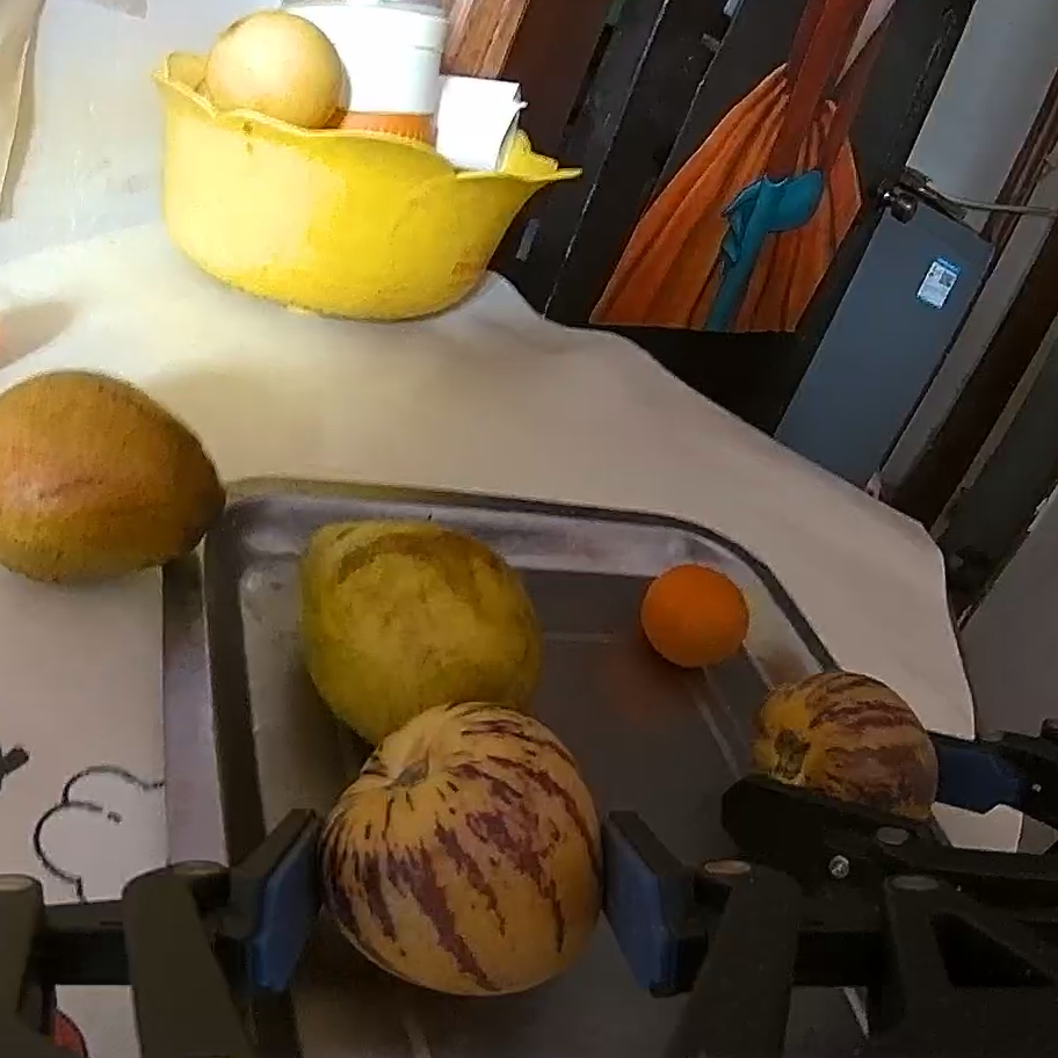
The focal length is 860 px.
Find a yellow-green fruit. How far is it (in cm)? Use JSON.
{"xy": [418, 625], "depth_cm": 17.4}
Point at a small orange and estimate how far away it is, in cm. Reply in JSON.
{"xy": [695, 614], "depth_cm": 24.9}
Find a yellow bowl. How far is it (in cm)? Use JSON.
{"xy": [337, 214], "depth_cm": 32.8}
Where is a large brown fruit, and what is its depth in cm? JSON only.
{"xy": [81, 492], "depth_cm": 18.1}
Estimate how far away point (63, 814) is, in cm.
16.0
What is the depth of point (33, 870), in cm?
14.8
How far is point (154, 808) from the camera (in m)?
0.170
